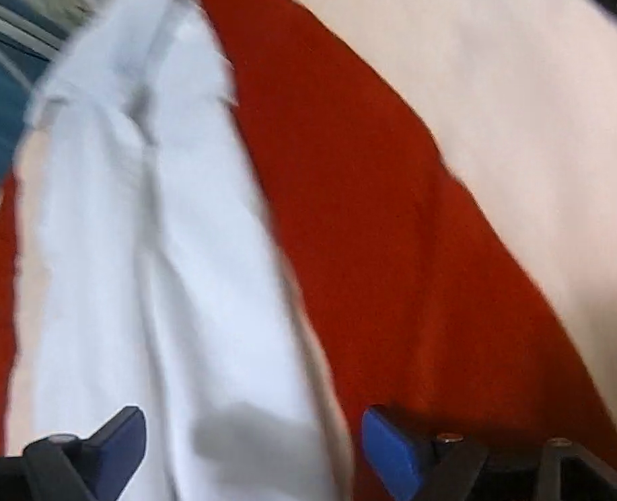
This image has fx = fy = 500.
Input: Quick one: depth of the point seen at <480, 150>? (in cm)
Output: 20.5
Input: Need depth of point <551, 58> from the camera. (in cm)
Output: 20.0
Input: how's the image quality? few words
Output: Soft and a bit blurry.
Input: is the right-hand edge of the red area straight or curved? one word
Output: Curved
Input: What's the distance between point <428, 266> and the point seen at <480, 150>? (in cm)
Output: 5.9
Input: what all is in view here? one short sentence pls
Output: White, dark red and cream fabric, with two dark blue-tipped gripper fingers at the bottom edge.
Input: If I'm looking through this camera, how far away is point <428, 266>? (in cm)
Output: 19.0
